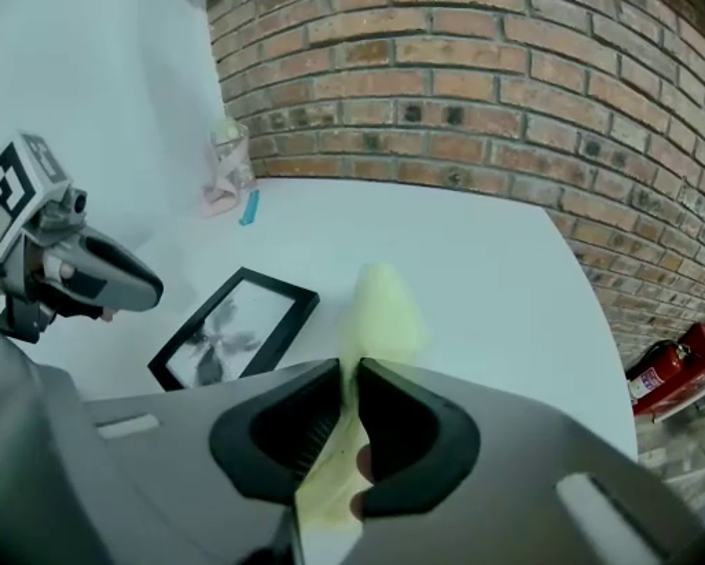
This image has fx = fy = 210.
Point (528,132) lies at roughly 249 mm from the camera.
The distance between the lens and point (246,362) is 160 mm.
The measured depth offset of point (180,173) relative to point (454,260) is 152 mm.
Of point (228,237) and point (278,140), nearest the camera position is point (228,237).
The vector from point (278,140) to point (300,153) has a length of 71 mm.
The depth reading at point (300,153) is 441 mm.
